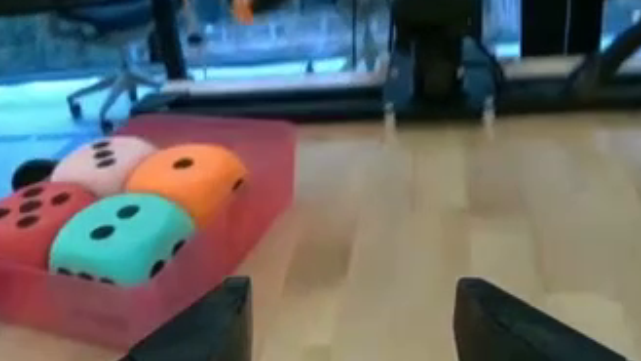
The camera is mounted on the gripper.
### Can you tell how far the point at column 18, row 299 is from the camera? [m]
0.44 m

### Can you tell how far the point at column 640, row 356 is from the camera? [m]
0.39 m

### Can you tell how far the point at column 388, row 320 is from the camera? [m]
0.43 m

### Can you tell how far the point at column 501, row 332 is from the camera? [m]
0.09 m

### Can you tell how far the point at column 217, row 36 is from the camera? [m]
2.80 m

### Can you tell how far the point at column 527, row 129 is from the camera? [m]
0.65 m

